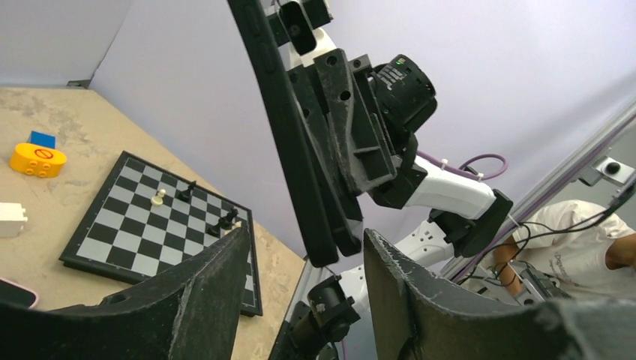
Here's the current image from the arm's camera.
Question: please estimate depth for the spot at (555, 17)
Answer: ~66 cm.

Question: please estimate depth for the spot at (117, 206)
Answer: ~54 cm.

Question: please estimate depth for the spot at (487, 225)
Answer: ~50 cm.

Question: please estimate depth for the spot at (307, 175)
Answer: ~12 cm.

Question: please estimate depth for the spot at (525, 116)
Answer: ~71 cm.

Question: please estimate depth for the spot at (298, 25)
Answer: ~24 cm.

